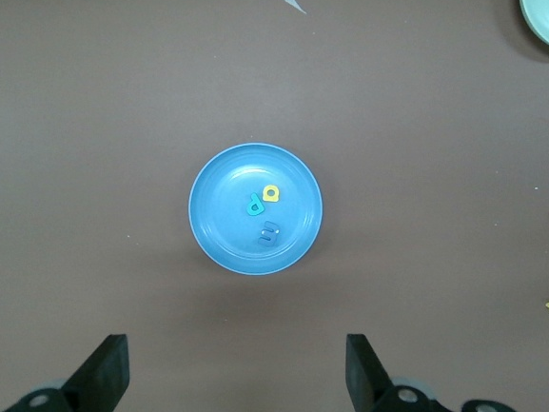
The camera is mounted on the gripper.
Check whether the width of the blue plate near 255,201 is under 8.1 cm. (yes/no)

No.

